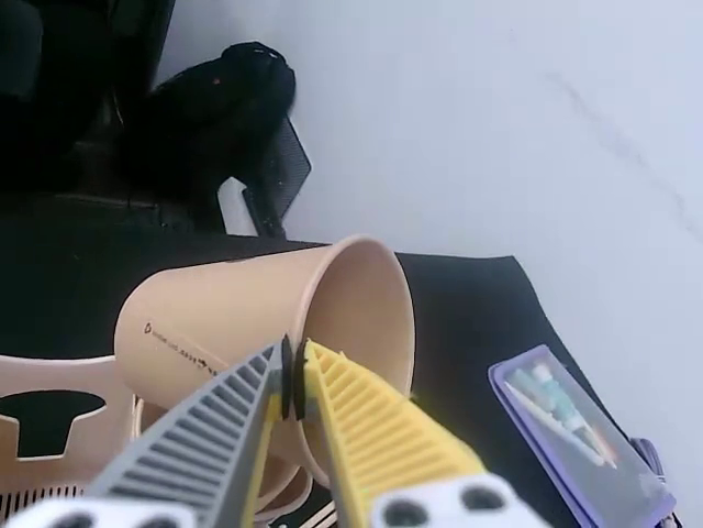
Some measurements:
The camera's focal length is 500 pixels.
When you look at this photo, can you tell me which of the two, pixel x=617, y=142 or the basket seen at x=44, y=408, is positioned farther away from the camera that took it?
Pixel x=617, y=142 is deeper.

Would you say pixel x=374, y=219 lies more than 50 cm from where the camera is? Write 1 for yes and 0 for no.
1

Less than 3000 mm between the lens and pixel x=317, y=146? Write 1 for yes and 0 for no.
1

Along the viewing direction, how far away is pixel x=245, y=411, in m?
Depth: 0.099 m.

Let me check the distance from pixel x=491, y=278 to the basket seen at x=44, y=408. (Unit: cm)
They're about 65.3 cm apart.

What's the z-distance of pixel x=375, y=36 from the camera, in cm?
About 105.3 cm from the camera.

